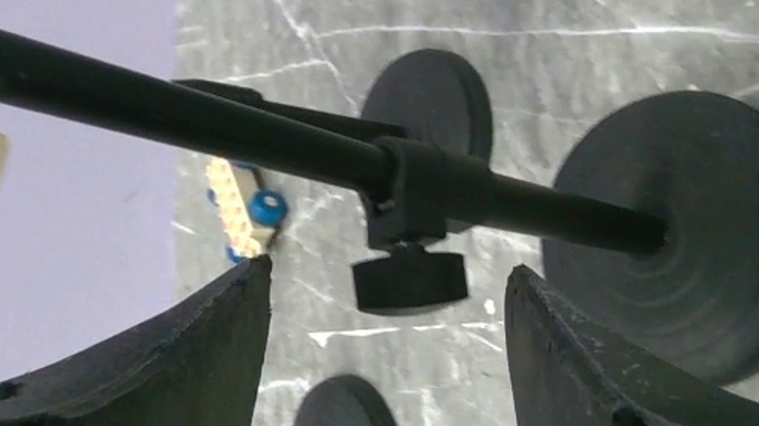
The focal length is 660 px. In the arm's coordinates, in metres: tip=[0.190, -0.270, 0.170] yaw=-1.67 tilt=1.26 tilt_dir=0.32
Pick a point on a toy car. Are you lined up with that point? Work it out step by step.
Toy car: at (252, 206)
Going straight down, the gripper lands at: (425, 278)
Error right in the image ≈ -0.342 m
Error up in the image ≈ 0.068 m
Image right, in the arm's axes = (cos(yaw), sin(yaw)) = (cos(-1.67), sin(-1.67)) = (-0.099, -0.995)
Image up, in the arm's axes = (-sin(yaw), cos(yaw)) = (0.995, -0.099)
Move = error right × image right + error up × image up = -0.342 × (-0.099, -0.995) + 0.068 × (0.995, -0.099) = (0.102, 0.334) m
New position = tip + move = (0.190, -0.270) + (0.102, 0.334) = (0.292, 0.064) m
Length of the move = √(0.102² + 0.334²) = 0.349 m
Lined up (within 0.02 m)? 0.349 ≥ 0.02, so no
